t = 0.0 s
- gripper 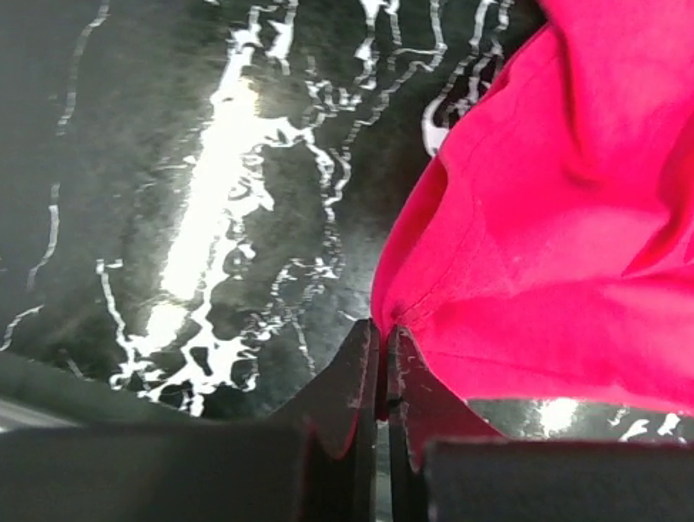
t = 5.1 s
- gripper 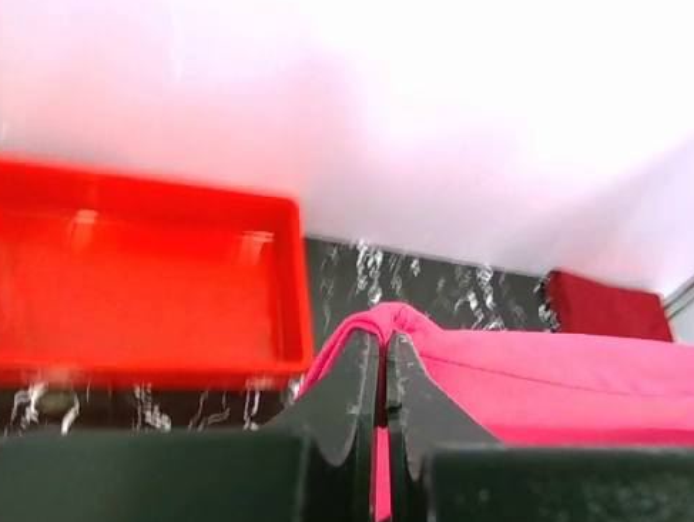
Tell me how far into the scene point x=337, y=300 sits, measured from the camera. 0.831 m.
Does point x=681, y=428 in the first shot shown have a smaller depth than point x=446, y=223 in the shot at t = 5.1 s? Yes.
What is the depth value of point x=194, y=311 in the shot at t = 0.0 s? 0.280 m.
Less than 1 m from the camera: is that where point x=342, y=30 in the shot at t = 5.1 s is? Yes.
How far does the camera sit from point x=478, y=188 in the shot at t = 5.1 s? 0.833 m.
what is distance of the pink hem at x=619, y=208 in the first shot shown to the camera 0.235 m.
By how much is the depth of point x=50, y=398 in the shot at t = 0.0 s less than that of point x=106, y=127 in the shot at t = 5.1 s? 0.439 m.
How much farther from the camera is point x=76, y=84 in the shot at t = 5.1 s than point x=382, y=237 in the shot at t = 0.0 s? 0.415 m.
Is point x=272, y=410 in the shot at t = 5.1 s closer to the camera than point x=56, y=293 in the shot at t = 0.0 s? Yes.
